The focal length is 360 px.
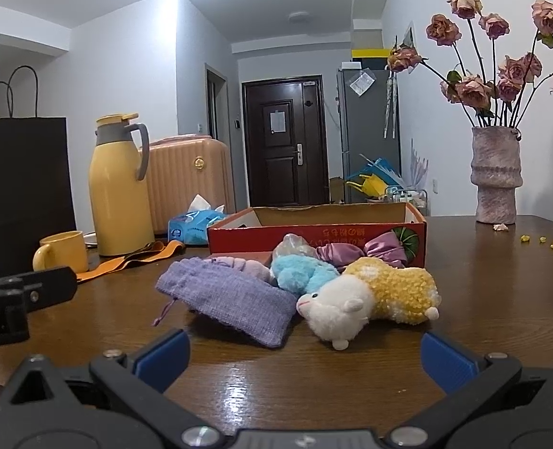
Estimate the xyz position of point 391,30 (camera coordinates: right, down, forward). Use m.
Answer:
(1.060, -1.897, 2.924)

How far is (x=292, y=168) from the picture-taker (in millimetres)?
5110

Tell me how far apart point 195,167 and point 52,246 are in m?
0.400

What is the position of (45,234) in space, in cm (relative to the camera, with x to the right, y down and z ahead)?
(-48.0, 1.1, 62.2)

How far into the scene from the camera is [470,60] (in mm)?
1275

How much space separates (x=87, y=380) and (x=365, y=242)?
45.1 centimetres

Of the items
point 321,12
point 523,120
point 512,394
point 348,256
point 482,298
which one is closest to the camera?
point 512,394

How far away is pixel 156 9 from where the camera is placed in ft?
9.371

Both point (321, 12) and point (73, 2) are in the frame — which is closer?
point (73, 2)

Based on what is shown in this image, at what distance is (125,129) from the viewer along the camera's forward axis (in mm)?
731

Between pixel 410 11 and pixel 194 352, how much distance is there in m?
2.701

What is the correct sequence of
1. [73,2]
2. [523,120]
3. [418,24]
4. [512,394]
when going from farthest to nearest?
[73,2] → [418,24] → [523,120] → [512,394]

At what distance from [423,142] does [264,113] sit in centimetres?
317.8

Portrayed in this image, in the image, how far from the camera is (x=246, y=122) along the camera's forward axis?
509.0cm

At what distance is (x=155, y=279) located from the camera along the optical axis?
1.823 ft

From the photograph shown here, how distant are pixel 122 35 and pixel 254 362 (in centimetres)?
366.1

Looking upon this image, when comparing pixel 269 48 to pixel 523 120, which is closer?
pixel 523 120

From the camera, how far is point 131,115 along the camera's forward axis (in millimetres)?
733

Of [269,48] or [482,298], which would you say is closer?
[482,298]

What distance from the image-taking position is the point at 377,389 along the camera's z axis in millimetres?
235

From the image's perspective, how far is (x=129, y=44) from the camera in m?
2.942

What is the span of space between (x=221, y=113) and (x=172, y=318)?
14.251ft

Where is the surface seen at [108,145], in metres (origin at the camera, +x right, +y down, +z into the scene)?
(-0.375, -0.180, 0.715)
